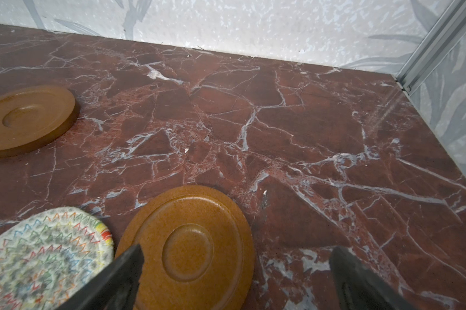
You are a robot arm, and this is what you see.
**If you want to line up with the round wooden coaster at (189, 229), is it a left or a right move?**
left

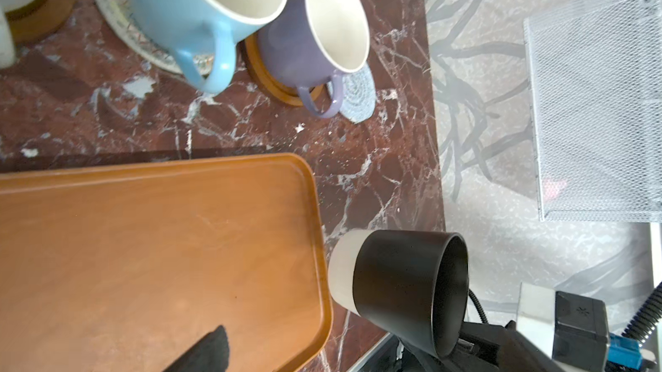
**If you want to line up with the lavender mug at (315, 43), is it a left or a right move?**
left

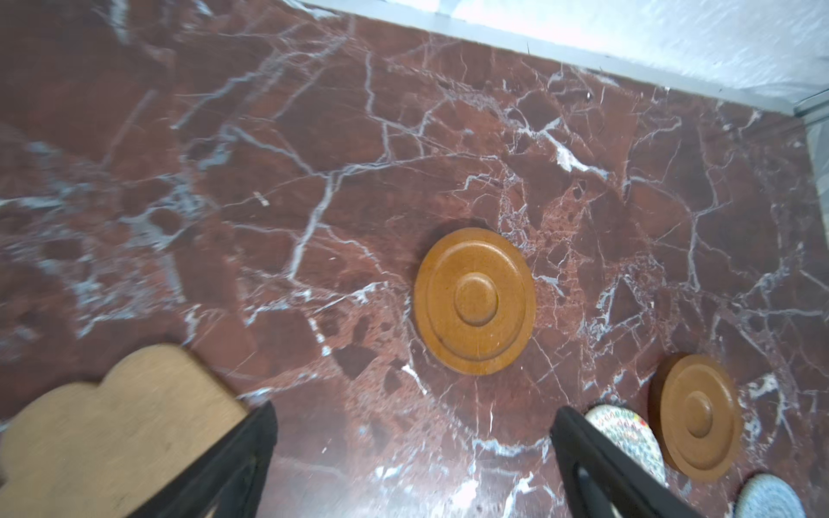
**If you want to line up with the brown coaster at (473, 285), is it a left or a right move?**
right

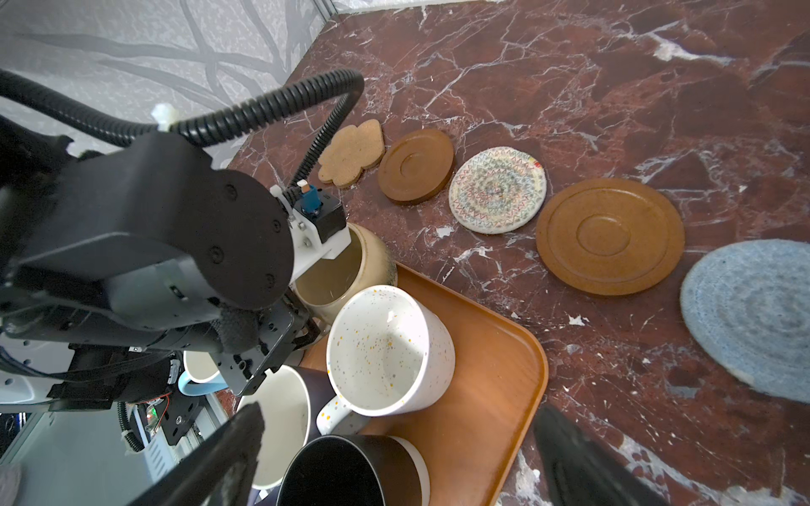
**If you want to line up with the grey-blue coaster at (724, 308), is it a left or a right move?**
right

